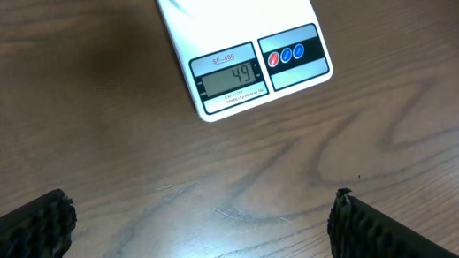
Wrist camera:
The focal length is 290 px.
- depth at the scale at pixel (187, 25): 0.273 m.
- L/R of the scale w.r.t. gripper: Left.
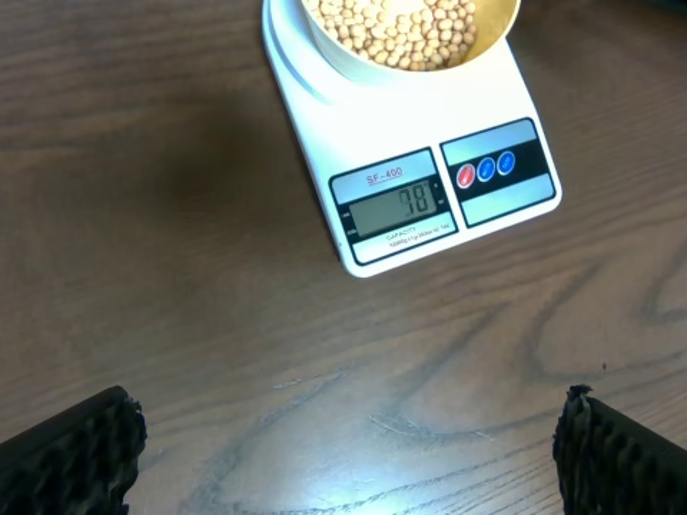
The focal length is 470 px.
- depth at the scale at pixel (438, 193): 0.282 m.
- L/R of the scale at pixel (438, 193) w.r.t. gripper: Right.
